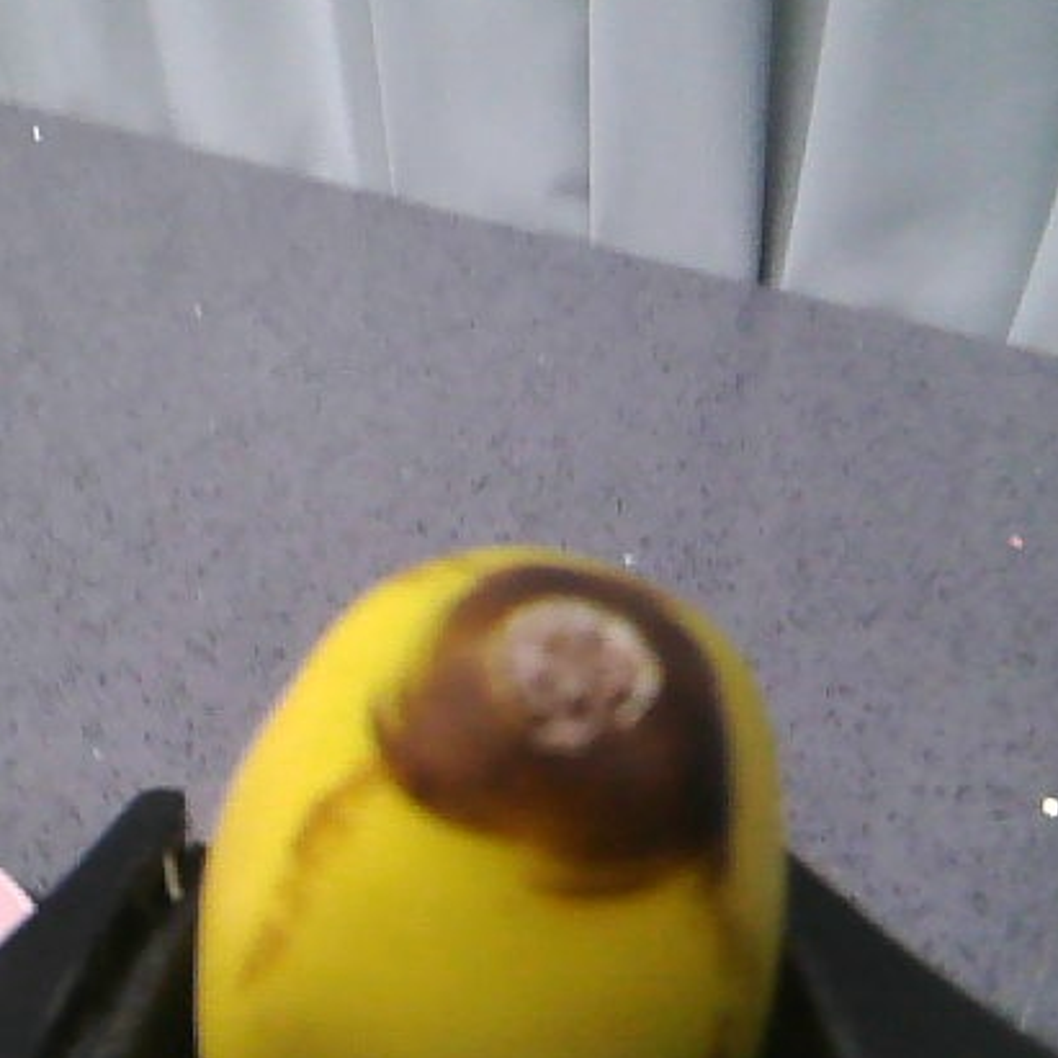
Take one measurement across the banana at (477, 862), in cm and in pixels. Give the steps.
Real size ≈ 3.6 cm
Edges: (207, 862), (783, 862)
Apparent size = 783 − 207 = 576 px
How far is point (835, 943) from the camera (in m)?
0.08
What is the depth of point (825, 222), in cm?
54.4
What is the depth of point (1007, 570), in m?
0.43
